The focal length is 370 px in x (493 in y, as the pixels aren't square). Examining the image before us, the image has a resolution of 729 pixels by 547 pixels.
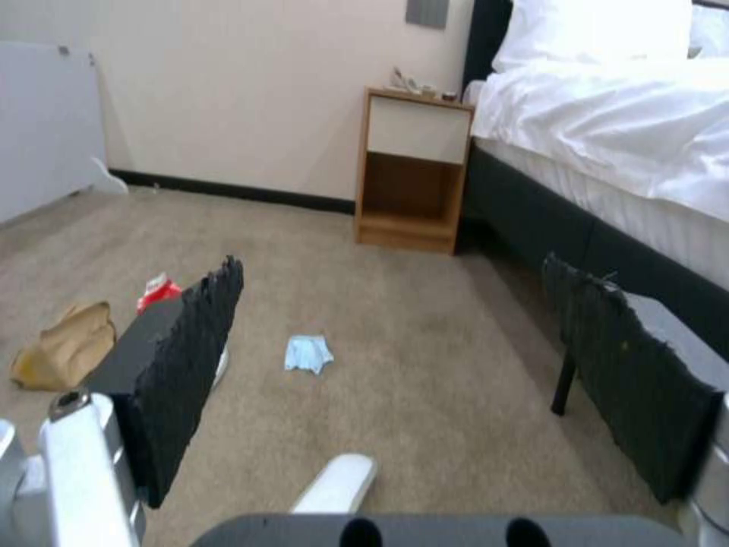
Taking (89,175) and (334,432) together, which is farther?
(89,175)

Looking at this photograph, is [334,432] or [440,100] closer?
[334,432]

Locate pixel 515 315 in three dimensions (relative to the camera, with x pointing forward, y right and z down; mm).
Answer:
(1153, 467, 101)

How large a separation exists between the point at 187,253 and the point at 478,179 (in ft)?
3.366

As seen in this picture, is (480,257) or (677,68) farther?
(480,257)

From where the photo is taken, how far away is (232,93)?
1.578 meters

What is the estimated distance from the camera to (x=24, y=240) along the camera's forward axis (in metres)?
1.111

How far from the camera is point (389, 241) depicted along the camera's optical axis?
4.835 ft

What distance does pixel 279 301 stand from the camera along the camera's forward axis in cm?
104.1

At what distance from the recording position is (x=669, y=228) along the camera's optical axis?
548mm

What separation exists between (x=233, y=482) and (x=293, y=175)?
49.22 inches

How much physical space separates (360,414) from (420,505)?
0.615ft

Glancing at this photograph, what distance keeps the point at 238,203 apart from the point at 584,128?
134.1 centimetres

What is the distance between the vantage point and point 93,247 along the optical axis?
3.735ft

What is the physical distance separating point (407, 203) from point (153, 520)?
1279 millimetres

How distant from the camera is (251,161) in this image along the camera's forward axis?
1.657m

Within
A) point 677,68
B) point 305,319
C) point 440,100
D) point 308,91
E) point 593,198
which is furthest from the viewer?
point 308,91

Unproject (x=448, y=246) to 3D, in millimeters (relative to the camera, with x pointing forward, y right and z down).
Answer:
(1494, 333, -80)

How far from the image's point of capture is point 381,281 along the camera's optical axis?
1230 millimetres

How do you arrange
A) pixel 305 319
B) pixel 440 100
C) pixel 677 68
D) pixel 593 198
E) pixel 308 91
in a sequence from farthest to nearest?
pixel 308 91, pixel 440 100, pixel 305 319, pixel 593 198, pixel 677 68

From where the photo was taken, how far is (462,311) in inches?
44.61

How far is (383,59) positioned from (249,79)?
57.7 cm

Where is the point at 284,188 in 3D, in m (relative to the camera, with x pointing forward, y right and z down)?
(1.698, -0.376, -0.293)
